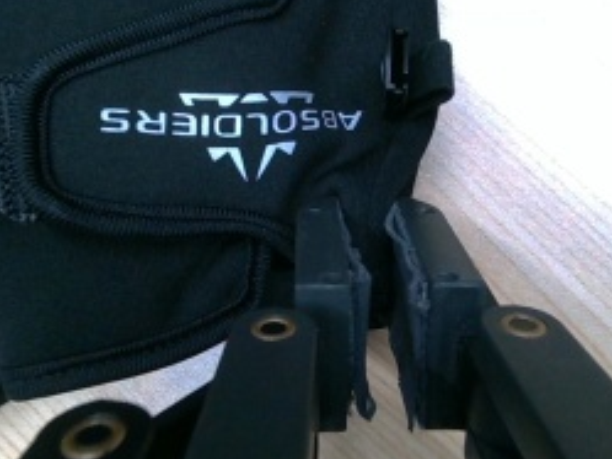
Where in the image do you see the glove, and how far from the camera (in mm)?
(168, 30), 76 mm

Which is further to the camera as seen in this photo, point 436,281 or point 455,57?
point 455,57

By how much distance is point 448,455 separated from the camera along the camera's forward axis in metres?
0.112

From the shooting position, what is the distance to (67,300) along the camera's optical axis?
0.079m

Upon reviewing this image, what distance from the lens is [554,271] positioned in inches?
4.41

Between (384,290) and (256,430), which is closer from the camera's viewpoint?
(256,430)

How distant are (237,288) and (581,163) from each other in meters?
0.077

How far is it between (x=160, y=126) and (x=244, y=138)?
0.012 m

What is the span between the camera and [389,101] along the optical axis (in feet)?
0.296

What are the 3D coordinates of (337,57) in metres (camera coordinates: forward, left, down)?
(0.088, -0.005, -0.029)

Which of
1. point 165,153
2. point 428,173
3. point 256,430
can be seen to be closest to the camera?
point 256,430

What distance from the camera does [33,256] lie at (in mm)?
77

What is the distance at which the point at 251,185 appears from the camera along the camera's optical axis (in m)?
0.084

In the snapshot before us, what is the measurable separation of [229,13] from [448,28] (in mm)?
58

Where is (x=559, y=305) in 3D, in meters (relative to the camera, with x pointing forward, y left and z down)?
(0.112, -0.053, 0.016)

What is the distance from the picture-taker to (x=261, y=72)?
81mm

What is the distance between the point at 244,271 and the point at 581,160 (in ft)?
0.248

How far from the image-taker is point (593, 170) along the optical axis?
11.2 cm
